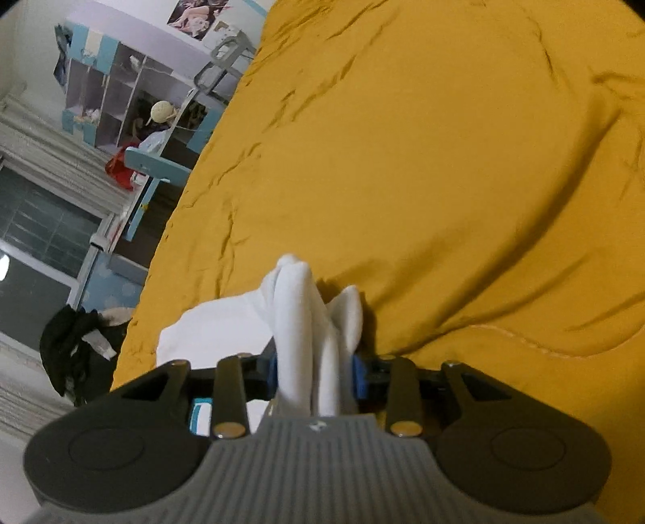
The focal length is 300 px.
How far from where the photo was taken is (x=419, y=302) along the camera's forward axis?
13.3 cm

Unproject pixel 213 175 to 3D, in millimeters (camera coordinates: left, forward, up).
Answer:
(228, 589, 202)

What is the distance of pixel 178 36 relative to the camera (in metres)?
1.418

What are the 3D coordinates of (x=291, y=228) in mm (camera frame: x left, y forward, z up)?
(24, 244, 34)

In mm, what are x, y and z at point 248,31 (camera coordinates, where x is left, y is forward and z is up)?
(442, 1365, 1449)

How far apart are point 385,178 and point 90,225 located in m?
3.212

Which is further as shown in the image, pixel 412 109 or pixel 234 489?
pixel 412 109

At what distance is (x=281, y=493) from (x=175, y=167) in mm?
1176

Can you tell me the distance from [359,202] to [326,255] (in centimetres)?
4.0

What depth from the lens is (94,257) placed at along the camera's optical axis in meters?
2.145

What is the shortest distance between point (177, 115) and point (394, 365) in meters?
1.955

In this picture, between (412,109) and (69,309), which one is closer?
(412,109)

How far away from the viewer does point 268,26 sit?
3.370ft

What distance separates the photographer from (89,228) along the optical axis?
2.333 meters

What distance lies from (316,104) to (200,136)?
177.7cm

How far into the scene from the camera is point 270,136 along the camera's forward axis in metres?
0.416

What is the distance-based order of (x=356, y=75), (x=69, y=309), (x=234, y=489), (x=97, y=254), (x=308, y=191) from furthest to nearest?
(x=97, y=254)
(x=69, y=309)
(x=356, y=75)
(x=308, y=191)
(x=234, y=489)

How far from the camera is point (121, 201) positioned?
231.5 centimetres

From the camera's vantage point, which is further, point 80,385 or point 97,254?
point 97,254

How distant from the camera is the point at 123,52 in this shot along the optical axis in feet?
4.156

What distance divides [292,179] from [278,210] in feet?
0.119

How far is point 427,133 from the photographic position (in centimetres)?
16.6

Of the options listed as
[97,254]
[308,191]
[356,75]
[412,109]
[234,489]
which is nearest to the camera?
[234,489]
